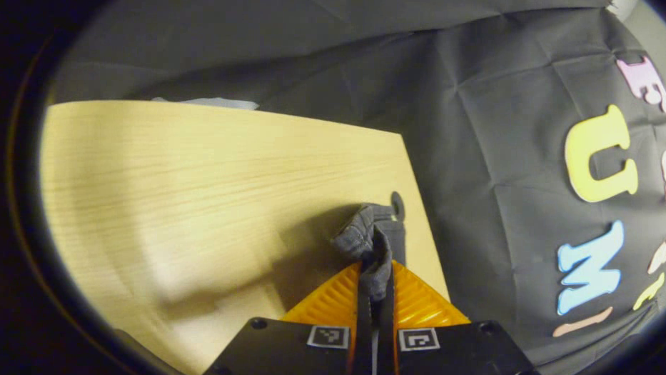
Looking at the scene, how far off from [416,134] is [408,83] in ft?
0.665

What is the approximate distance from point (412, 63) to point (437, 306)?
78.4 centimetres

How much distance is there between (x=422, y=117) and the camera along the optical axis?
0.651m

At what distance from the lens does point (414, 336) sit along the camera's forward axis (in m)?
0.062

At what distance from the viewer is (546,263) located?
455mm

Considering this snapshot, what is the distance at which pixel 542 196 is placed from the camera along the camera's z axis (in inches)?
18.36

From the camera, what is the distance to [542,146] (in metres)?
0.454

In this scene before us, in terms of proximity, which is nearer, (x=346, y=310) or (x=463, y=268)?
(x=346, y=310)

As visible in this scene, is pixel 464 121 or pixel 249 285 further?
pixel 464 121

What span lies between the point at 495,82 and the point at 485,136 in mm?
204

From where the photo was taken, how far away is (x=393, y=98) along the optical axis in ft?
2.267

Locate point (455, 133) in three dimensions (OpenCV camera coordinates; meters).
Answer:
(0.367, -0.183, 0.599)

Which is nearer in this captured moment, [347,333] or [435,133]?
[347,333]

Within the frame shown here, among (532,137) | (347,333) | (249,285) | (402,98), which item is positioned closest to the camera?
(347,333)

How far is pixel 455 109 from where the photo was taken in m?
0.584

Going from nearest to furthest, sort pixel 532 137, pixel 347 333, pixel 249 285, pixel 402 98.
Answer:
pixel 347 333
pixel 249 285
pixel 532 137
pixel 402 98

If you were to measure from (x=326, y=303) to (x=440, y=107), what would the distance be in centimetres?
70.3

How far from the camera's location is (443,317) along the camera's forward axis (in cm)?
7.4

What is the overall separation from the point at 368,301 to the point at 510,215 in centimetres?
66.3

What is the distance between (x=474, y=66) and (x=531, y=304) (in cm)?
94.8

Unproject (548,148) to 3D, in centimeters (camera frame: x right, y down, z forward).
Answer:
(63.2, -11.9, 44.2)

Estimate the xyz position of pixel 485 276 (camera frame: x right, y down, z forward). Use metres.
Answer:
(0.473, 0.344, 0.568)

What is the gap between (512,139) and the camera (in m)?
0.504
